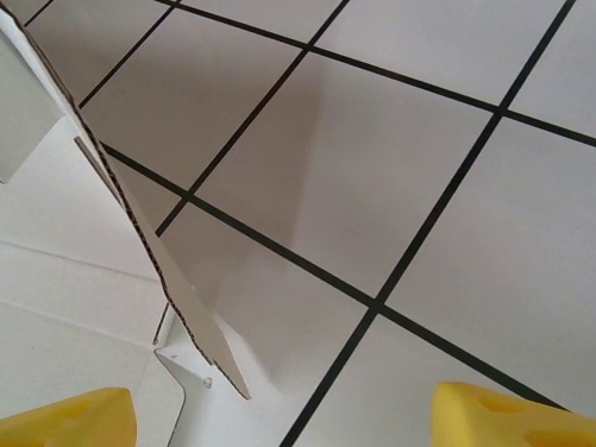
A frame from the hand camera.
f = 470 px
> Report the depth value at point (176, 56).
(A) 2.48 m
(B) 0.56 m
(C) 0.26 m
(D) 1.17 m
(C) 0.26 m
> Where along the depth axis is point (176, 82), counting from the camera?
(A) 0.25 m
(B) 0.36 m
(A) 0.25 m
> Next, the distance between point (176, 82) and point (176, 56).
(A) 0.08 m
(B) 0.02 m
(C) 0.17 m
(D) 0.04 m
(B) 0.02 m
> Depth estimate for point (150, 25), please.
(A) 0.18 m
(B) 0.28 m
(B) 0.28 m
> Is point (493, 329) less than 0.07 m from the camera?
(A) No
(B) Yes
(A) No
> Checking: how far is point (320, 402) from point (402, 279)?
0.05 m
> Could you estimate how far point (320, 402) is from the camera?
(A) 0.06 m
(B) 0.10 m
(C) 0.16 m
(C) 0.16 m
